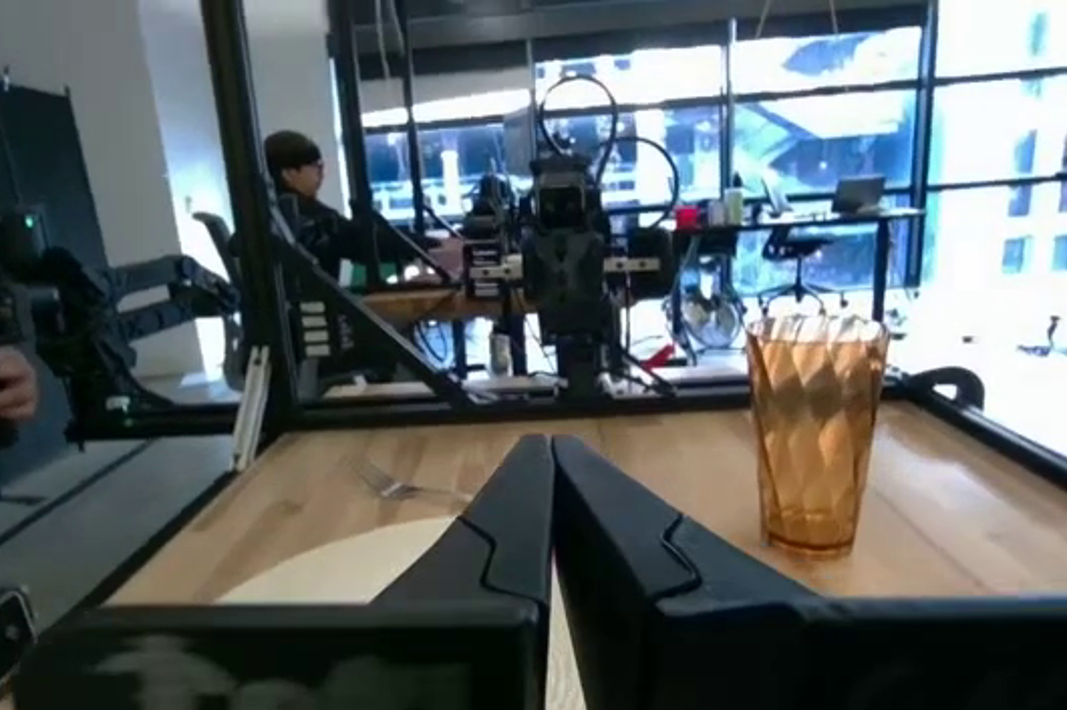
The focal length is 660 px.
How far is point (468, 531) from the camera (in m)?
0.073
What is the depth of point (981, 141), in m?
3.911
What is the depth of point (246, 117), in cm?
70.4
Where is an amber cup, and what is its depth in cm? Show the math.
Location: (818, 355)
Endpoints: (818, 316), (818, 558)
Size in pixels = 558 − 316 = 242 px
True size ≈ 16.7 cm
Distance from the camera = focal length × true size ÷ size in pixels = 660 × 16.7 ÷ 242 = 45.5 cm
